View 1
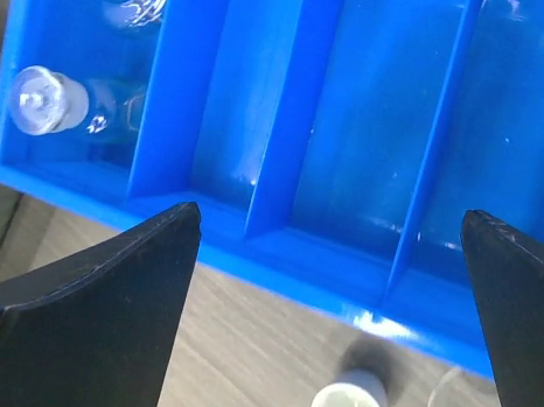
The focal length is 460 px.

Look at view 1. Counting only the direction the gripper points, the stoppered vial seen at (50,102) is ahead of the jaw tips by 100 mm.
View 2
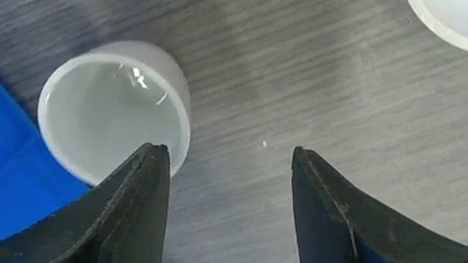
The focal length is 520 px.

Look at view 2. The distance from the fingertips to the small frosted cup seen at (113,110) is 52 mm.
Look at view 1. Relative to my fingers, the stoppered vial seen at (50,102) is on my left.
